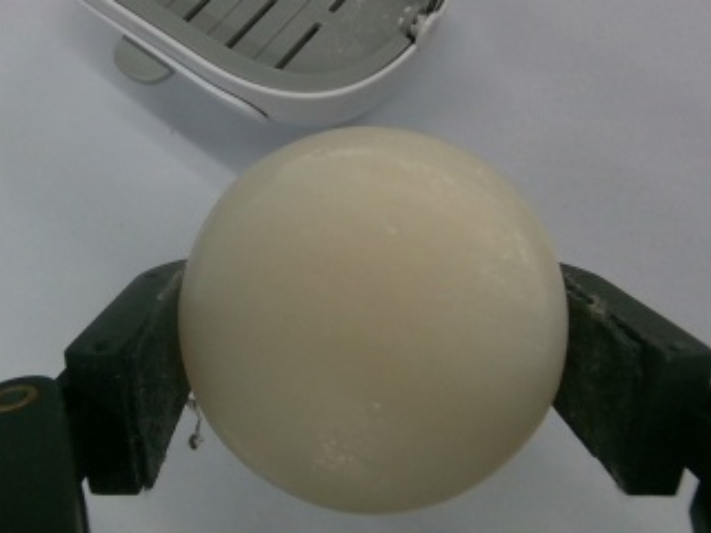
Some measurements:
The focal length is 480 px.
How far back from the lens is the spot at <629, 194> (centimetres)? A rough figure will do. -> 16 centimetres, roughly.
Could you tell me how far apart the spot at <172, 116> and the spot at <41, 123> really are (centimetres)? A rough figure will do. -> They're about 6 centimetres apart.
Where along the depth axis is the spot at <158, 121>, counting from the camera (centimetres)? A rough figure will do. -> Close to 18 centimetres.
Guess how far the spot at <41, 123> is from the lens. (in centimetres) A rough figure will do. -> 19 centimetres.
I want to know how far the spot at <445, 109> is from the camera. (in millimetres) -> 171 millimetres, roughly.
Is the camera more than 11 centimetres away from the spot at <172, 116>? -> Yes.
